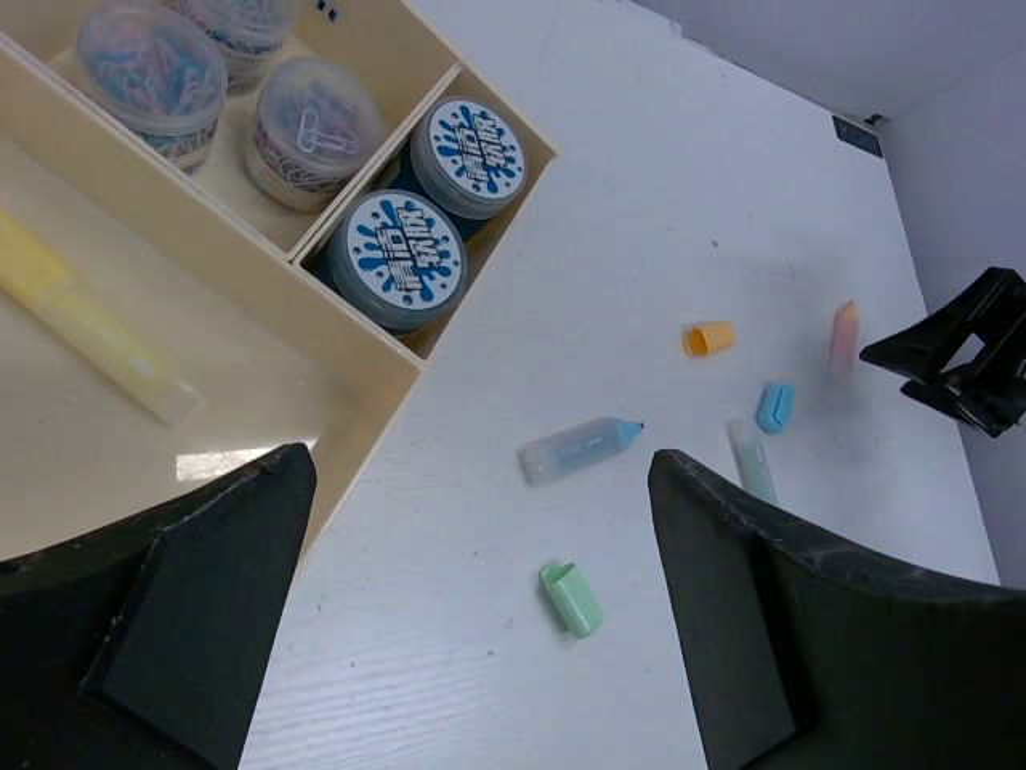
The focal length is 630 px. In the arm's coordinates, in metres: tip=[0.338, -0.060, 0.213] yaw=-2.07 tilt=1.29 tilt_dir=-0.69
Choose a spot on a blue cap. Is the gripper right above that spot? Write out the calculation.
Blue cap: pixel (778, 397)
Going straight down, the gripper lands at: (319, 522)
Error right in the picture ≈ 0.390 m
Error up in the picture ≈ 0.140 m
Picture right, in the arm's axes = (cos(yaw), sin(yaw)) = (cos(-2.07), sin(-2.07)) = (-0.479, -0.878)
Picture up, in the arm's axes = (-sin(yaw), cos(yaw)) = (0.878, -0.479)
Move = error right × picture right + error up × picture up = 0.390 × (-0.479, -0.878) + 0.140 × (0.878, -0.479) = (-0.064, -0.409) m
Target = tip + move = (0.338, -0.060) + (-0.064, -0.409) = (0.274, -0.469) m
Length of the move = √((-0.064)² + (-0.409)²) = 0.414 m
Lined up (within 0.02 m)? 0.414 ≥ 0.02, so no
